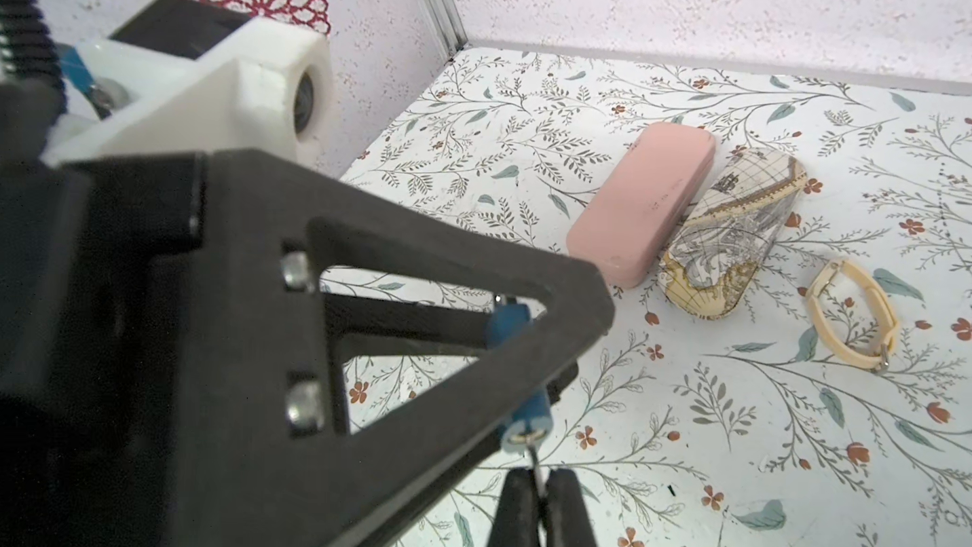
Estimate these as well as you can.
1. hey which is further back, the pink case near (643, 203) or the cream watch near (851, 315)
pink case
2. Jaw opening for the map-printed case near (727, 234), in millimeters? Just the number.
63
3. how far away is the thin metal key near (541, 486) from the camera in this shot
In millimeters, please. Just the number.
89
